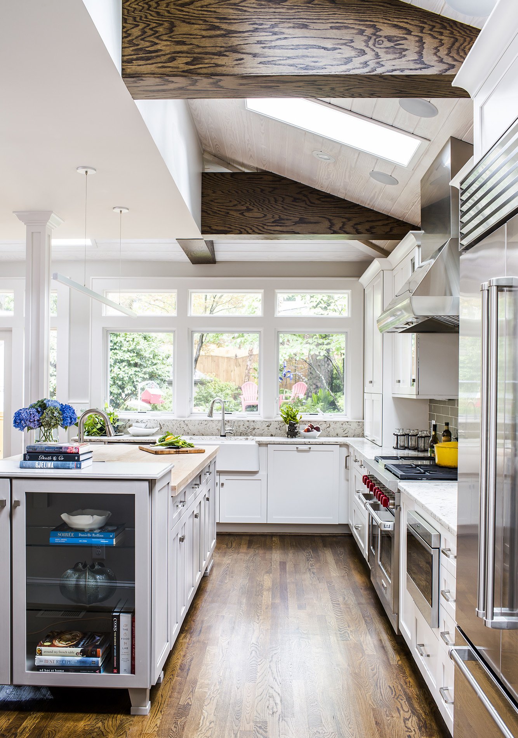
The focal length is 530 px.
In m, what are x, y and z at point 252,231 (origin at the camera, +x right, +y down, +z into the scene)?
(-0.05, -1.05, 4.06)

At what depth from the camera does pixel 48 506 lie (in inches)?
92.6

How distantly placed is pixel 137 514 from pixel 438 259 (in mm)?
1960

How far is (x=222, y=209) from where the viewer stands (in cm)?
408

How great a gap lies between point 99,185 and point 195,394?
3001 mm

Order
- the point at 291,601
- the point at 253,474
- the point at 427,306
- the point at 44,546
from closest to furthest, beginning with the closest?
the point at 44,546
the point at 427,306
the point at 291,601
the point at 253,474

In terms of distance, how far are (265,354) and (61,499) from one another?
3574 millimetres

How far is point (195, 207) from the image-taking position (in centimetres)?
382

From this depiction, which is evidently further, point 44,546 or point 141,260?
point 141,260

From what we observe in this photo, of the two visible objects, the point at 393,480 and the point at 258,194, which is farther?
the point at 258,194

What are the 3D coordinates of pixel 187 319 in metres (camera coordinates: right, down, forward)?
(-0.77, -0.53, 5.76)

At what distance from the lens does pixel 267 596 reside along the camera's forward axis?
11.8 feet

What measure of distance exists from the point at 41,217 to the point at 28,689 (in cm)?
284

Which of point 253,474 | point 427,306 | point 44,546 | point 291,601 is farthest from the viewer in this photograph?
point 253,474

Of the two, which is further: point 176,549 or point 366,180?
point 366,180

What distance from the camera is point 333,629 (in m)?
3.11

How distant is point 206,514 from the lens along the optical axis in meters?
3.81

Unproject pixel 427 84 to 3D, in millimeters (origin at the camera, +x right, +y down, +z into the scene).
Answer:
(638, -1076, 2014)

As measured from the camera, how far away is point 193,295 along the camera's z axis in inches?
230

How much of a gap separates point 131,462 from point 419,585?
1544 millimetres

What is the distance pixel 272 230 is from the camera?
13.3 ft

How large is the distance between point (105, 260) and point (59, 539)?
407cm

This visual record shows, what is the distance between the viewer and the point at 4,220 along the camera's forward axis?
386 cm
